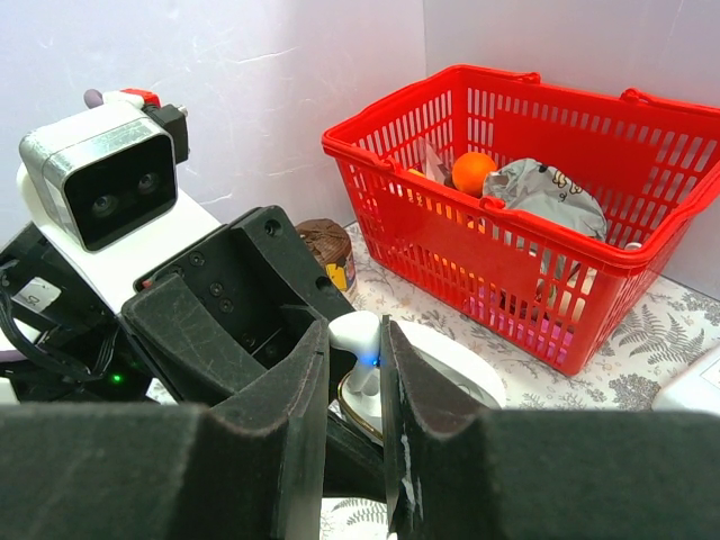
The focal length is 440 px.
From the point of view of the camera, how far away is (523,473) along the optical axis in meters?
0.03

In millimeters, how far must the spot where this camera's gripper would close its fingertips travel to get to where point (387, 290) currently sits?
576

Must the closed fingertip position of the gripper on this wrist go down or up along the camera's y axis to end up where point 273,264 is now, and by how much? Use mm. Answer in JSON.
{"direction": "up", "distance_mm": 23}

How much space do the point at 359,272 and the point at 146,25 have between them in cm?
46.5

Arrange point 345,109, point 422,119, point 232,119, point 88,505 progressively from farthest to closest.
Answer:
point 345,109
point 422,119
point 232,119
point 88,505

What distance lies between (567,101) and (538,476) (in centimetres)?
72.7

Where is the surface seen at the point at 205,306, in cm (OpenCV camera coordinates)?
(-6.3, 1.3, 17.8)

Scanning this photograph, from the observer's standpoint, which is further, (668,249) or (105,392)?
(668,249)

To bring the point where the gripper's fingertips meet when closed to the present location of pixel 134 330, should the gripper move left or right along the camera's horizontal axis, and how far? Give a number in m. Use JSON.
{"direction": "left", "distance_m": 0.077}

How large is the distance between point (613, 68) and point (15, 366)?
730mm

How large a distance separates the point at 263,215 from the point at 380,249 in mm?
547

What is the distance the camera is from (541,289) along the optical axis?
520mm

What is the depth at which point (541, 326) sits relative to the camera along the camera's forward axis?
1.742 ft

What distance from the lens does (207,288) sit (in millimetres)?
180

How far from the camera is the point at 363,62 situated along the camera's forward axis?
77.5cm

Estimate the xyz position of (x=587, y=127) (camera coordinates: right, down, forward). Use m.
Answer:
(0.331, -0.214, 0.637)

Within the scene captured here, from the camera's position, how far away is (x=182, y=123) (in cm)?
17.6

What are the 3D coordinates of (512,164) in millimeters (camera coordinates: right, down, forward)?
(211, -153, 611)

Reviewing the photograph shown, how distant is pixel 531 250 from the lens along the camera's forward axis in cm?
47.2

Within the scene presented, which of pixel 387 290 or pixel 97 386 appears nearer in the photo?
pixel 97 386

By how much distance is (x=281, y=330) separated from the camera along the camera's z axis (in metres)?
0.20

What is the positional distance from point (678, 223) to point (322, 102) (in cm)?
57.2

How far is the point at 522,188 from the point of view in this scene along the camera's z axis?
60.1 centimetres

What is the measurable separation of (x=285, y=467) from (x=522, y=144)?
77.0cm

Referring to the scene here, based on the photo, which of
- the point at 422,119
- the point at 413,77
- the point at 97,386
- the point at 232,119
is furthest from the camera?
the point at 413,77

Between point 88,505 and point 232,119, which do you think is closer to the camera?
point 88,505

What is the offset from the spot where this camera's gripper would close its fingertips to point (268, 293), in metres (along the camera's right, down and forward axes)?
(-0.039, -0.011, 0.047)
